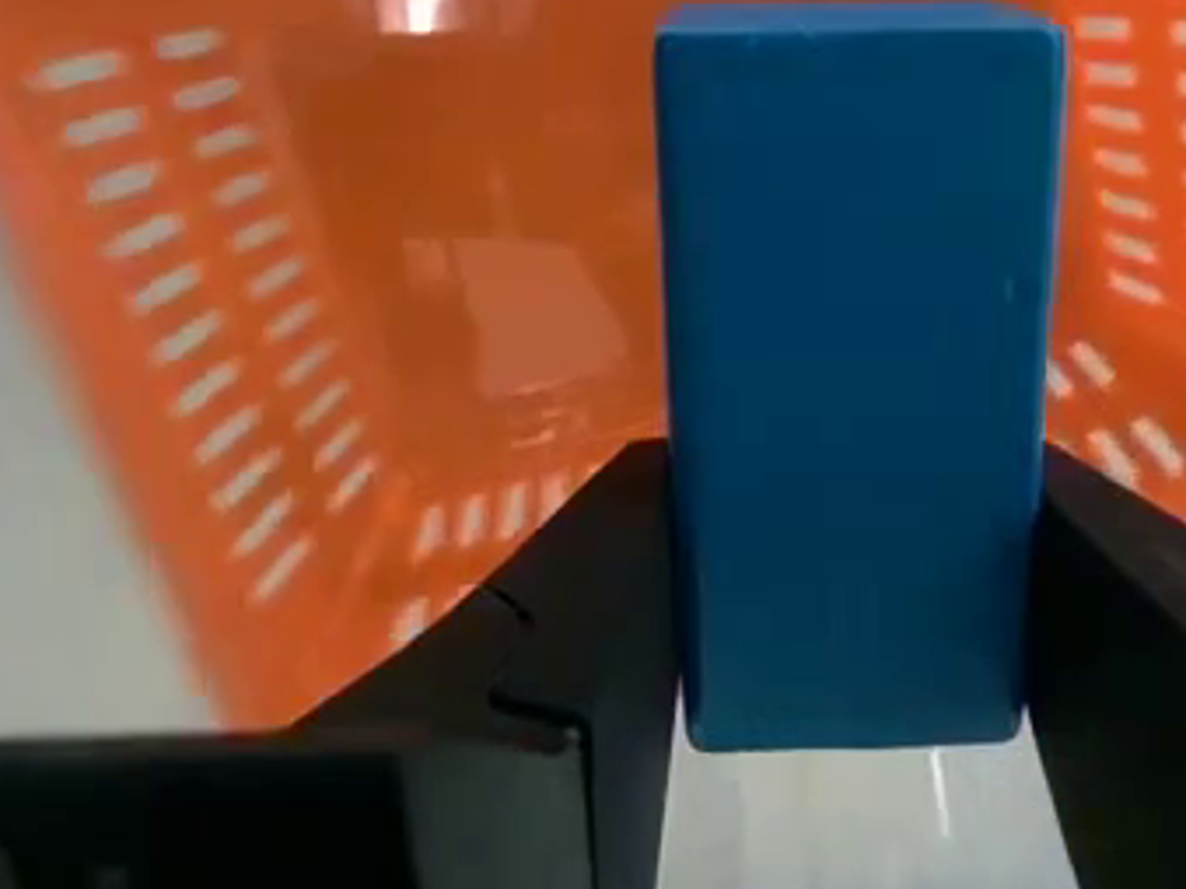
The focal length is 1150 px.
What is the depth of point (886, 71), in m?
0.077
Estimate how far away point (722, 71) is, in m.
0.076
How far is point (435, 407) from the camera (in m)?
0.195
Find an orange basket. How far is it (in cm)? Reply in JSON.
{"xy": [281, 8], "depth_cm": 17.3}
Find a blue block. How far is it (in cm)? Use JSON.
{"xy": [855, 113], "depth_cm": 7.8}
